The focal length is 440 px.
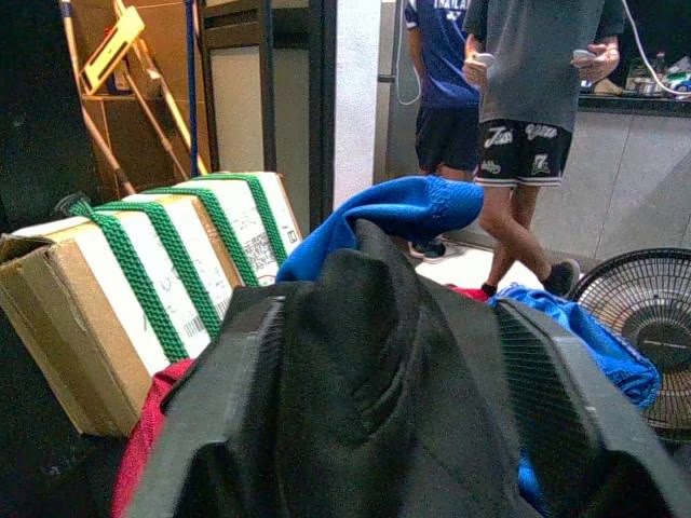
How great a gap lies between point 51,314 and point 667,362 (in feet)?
2.987

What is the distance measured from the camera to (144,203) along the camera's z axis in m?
0.360

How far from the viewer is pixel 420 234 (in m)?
0.143

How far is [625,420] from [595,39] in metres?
1.541

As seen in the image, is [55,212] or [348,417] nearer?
[348,417]

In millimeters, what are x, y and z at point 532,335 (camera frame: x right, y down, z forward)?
(38, 16, 88)

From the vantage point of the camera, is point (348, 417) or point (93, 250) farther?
point (93, 250)

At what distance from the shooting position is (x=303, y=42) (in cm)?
104.7

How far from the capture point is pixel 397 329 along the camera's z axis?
105mm

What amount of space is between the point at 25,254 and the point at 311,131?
34.06 inches

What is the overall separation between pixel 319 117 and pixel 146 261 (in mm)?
837

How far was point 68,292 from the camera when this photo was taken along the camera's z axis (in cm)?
29.2

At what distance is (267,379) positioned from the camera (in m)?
0.083

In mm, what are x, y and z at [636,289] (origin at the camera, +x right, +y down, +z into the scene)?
(529, 67, 797)

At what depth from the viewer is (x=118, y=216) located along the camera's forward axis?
333 mm

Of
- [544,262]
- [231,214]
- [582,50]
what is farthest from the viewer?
[544,262]

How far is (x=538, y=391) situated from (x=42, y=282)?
321 mm

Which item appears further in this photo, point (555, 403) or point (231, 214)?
point (231, 214)

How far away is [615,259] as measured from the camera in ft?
2.647

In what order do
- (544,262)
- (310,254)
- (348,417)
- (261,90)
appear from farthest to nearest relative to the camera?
(544,262)
(261,90)
(310,254)
(348,417)

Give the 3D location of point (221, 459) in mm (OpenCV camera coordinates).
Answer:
(-18, 30, 65)

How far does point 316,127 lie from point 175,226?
31.56 inches

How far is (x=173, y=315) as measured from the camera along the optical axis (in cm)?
34.4
